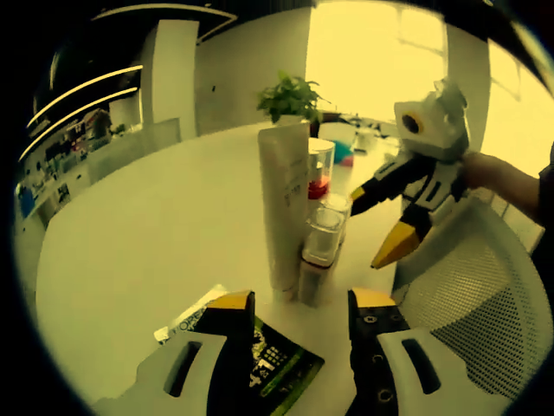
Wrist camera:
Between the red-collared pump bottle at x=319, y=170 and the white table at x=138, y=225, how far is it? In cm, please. Estimated: 38.3 cm.
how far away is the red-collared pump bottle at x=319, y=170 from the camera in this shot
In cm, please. About 16.1 cm from the camera.
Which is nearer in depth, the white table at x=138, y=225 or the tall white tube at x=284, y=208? That's the tall white tube.
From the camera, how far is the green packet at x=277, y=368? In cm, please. 13.1 cm or so.
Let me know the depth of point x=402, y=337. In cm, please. It's roughly 5.5 cm from the lens.
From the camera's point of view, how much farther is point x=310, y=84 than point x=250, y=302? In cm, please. 72.1 cm farther.
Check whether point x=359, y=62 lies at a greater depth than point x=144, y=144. yes
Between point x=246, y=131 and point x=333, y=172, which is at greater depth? Point x=246, y=131 is further away.
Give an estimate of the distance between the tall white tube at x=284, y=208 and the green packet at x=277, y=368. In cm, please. The distance is about 15.5 cm.
